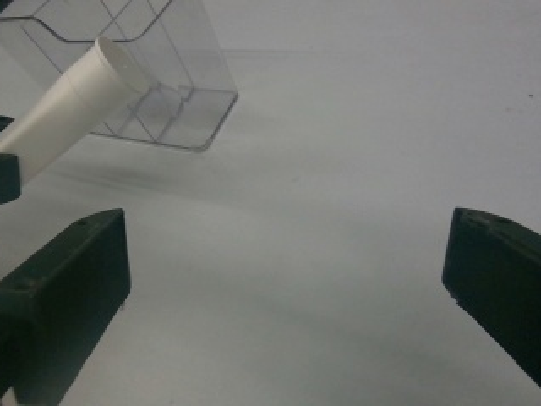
**Question:** Please report the distance between the lens and the spot at pixel [508, 109]. (in centimeters) Roughly is fine.
**Answer:** 20

**Question:** When you look at this photo, can you tell me which of the two, the spot at pixel [202, 227] or the spot at pixel [288, 367], is positioned farther away from the camera that took it?
**Answer:** spot at pixel [202, 227]

**Question:** Estimate depth: the spot at pixel [376, 181]. (in centimeters) Roughly is fine.
**Answer:** 20

**Question:** Of the two, the spot at pixel [237, 102] and the spot at pixel [38, 146], which one is farther back?
**Answer:** spot at pixel [237, 102]

**Question:** What's the depth to the spot at pixel [264, 93]? (in centimeters) Roughly is fine.
**Answer:** 26

**Question:** Could you tell me how far apart the spot at pixel [237, 102] and the spot at pixel [264, 93] really are? (in centimeters) Roughly is fine.
**Answer:** 2

**Question:** How far is the spot at pixel [38, 146] to the spot at pixel [288, 367]? (in centimeters) Roughly is fine.
**Answer:** 14

